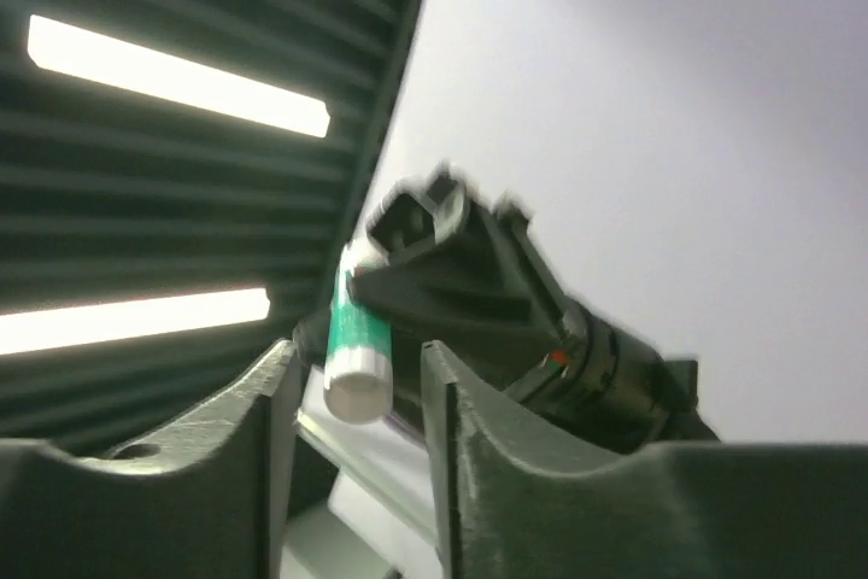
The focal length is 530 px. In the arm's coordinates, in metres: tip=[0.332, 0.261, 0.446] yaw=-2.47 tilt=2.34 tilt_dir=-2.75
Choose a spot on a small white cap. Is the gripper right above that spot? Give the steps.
Small white cap: at (358, 392)
Spot straight below the gripper: (360, 389)
Gap right in the picture ≈ -0.002 m
Gap up in the picture ≈ -0.001 m
Picture right, in the arm's axes = (cos(yaw), sin(yaw)) = (cos(-2.47), sin(-2.47)) = (-0.783, -0.622)
Picture up, in the arm's axes = (-sin(yaw), cos(yaw)) = (0.622, -0.783)
Move = gap right × picture right + gap up × picture up = -0.002 × (-0.783, -0.622) + (-0.001) × (0.622, -0.783) = (0.001, 0.002) m
Target = tip + move = (0.332, 0.261) + (0.001, 0.002) = (0.333, 0.263) m
Distance to move = √(0.001² + 0.002²) = 0.002 m
Lined up (within 0.02 m)? 0.002 < 0.02, so yes
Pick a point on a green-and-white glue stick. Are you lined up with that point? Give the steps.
Green-and-white glue stick: at (358, 356)
Spot straight below the gripper: (360, 389)
Gap right in the picture ≈ 0.003 m
Gap up in the picture ≈ -0.007 m, ignoring height (the point only appears above the landing spot because of the viewpoint)
Picture right, in the arm's axes = (cos(yaw), sin(yaw)) = (cos(-2.47), sin(-2.47)) = (-0.783, -0.622)
Picture up, in the arm's axes = (-sin(yaw), cos(yaw)) = (0.622, -0.783)
Move = gap right × picture right + gap up × picture up = 0.003 × (-0.783, -0.622) + (-0.007) × (0.622, -0.783) = (-0.007, 0.004) m
Target = tip + move = (0.332, 0.261) + (-0.007, 0.004) = (0.325, 0.265) m
Distance to move = √((-0.007)² + 0.004²) = 0.008 m
Lined up (within 0.02 m)? 0.008 < 0.02, so yes
